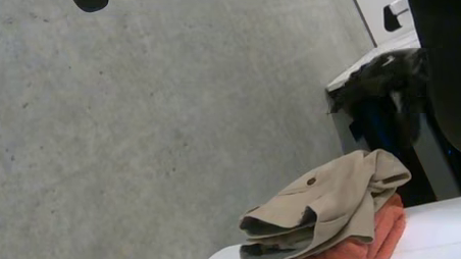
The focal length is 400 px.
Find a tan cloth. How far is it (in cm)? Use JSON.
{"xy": [329, 206], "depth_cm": 52.0}
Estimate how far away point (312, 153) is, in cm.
144.5
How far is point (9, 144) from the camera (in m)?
0.641
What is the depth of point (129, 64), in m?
0.904
